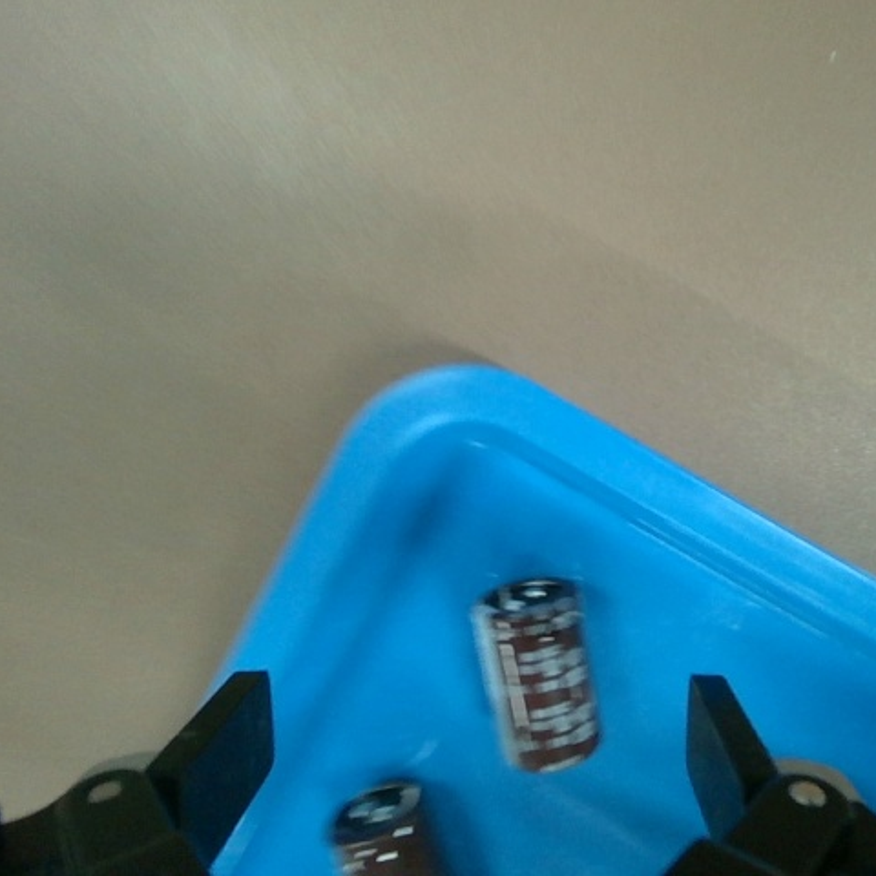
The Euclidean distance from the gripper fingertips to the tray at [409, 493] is six centimetres.
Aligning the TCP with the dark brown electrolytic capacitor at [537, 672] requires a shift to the right.
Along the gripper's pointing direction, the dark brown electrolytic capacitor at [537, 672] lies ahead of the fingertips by two centimetres.
